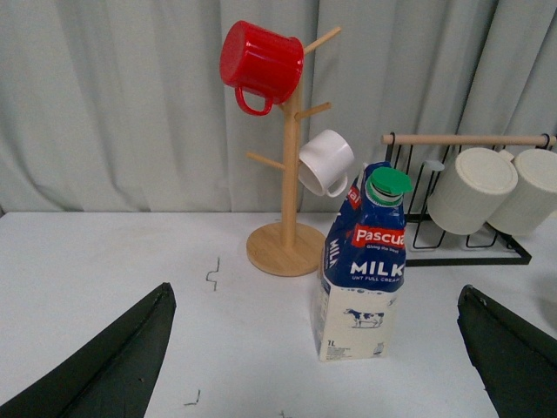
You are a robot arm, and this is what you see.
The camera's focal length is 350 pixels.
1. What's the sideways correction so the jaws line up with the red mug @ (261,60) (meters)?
Taken left-right from the claw, the red mug @ (261,60) is located 0.025 m left.
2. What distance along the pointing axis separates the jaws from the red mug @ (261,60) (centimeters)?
The red mug @ (261,60) lies ahead of the gripper tips, along the gripper axis, by 30.7 cm.
